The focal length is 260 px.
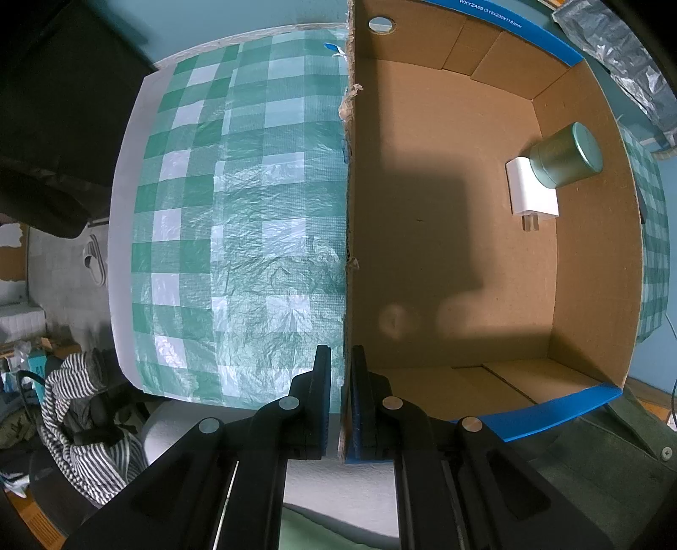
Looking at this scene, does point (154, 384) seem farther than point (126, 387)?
No

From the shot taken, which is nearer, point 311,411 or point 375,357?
point 311,411

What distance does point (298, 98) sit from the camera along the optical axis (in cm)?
19.1

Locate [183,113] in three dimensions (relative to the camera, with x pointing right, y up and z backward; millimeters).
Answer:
(-161, 179, -192)

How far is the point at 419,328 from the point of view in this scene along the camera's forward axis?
200 mm

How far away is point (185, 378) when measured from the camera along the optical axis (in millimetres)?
206

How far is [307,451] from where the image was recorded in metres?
0.065

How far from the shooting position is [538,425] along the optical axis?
0.287 ft

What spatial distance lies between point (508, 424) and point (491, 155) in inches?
8.76

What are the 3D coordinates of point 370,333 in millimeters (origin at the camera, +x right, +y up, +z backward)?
(27, -38, -200)

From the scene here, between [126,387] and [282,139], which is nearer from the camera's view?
[282,139]

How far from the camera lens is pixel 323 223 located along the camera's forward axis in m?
0.199

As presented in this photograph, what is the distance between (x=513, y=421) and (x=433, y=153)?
0.206 m

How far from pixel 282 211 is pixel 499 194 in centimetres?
19.4

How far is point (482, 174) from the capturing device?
0.192 m

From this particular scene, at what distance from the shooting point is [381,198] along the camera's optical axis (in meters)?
0.194

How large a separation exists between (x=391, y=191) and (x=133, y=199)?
254 millimetres
